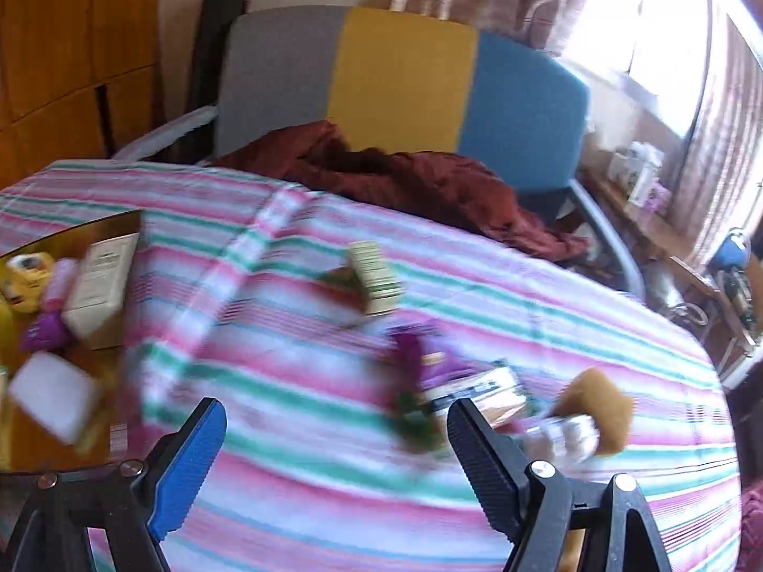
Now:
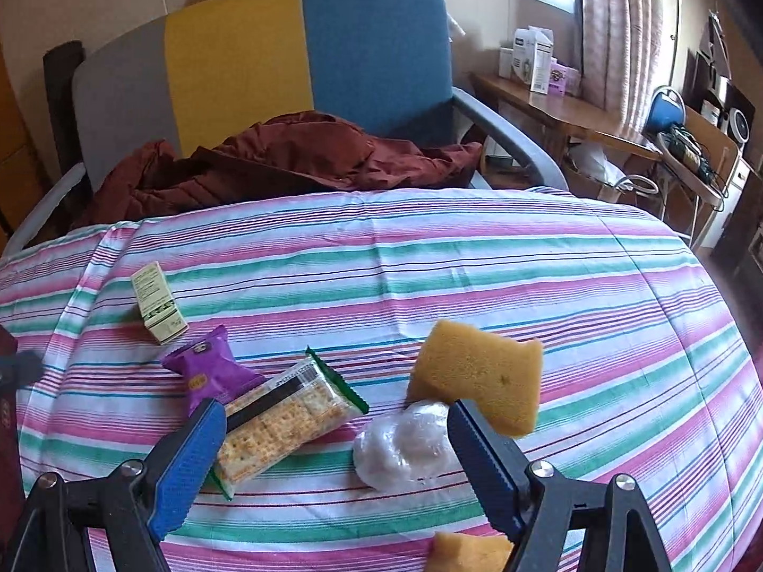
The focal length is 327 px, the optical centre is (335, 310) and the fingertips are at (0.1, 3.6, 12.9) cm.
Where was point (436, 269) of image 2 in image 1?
[567, 332]
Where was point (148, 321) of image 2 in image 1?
[373, 293]
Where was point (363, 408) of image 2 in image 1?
[532, 413]
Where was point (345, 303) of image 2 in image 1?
[513, 336]
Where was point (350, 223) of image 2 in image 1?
[515, 275]
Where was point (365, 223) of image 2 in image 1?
[525, 279]
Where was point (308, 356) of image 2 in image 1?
[501, 366]
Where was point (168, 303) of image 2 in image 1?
[394, 284]
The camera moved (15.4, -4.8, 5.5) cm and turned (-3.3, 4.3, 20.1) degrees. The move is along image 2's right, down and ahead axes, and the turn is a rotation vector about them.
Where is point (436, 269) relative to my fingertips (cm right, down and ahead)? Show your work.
Same point in image 1: (567, 332)
Lens distortion: too large to triangulate
Estimated depth ≈ 28.6 cm
Right of the camera ≈ 9.2 cm
Down from the camera ≈ -3.7 cm
Offset = (right, down, depth) - fingertips = (9.2, -3.7, 28.6) - (0.1, 3.6, 12.9) = (9.1, -7.3, 15.7) cm
Is that point where the fingertips would close? no
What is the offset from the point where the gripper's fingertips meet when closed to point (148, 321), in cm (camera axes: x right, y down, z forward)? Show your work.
Same point in image 1: (373, 293)
Lens distortion: too large to triangulate
Estimated depth ≈ 22.8 cm
Right of the camera ≈ -14.8 cm
Down from the camera ≈ 0.9 cm
Offset = (right, down, depth) - fingertips = (-14.8, 0.9, 22.8) - (0.1, 3.6, 12.9) = (-14.9, -2.7, 9.9) cm
Is that point where the fingertips would close? no
